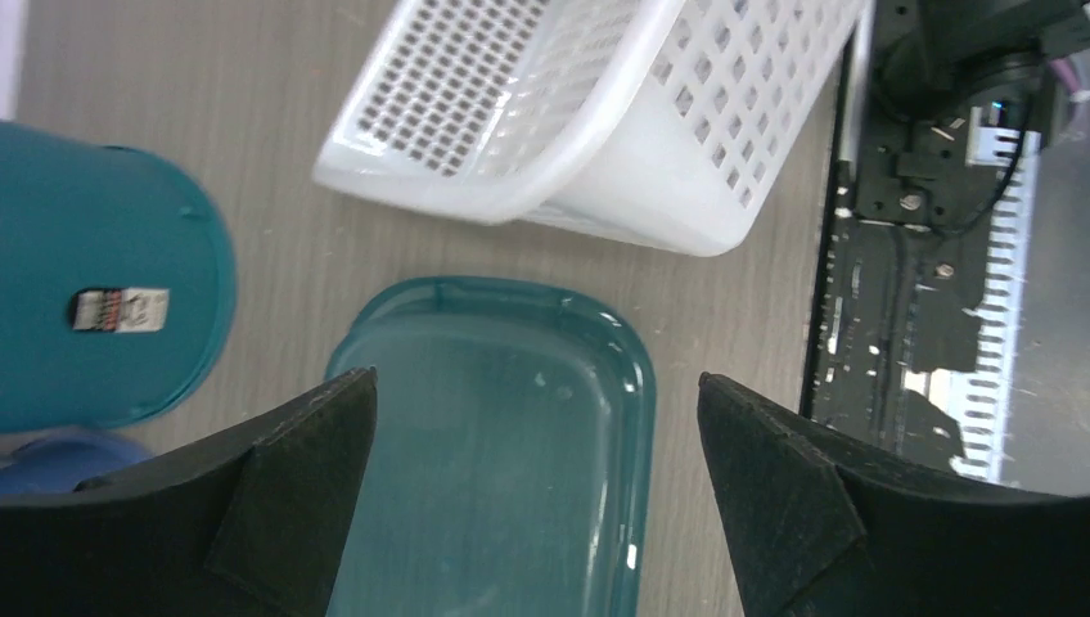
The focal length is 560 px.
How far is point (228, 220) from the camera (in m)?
0.467
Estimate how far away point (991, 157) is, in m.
0.385
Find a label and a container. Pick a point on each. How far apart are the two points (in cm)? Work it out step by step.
Label: at (118, 309), depth ~ 36.9 cm
Container: at (591, 116), depth ~ 12.1 cm
Offset in the image plane ~ 29.9 cm
Depth offset = 36.9 - 12.1 = 24.8 cm
Distance = sqrt(offset in the image plane**2 + depth offset**2) = sqrt(29.9**2 + 24.8**2) = 38.8 cm
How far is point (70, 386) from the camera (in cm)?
36.3
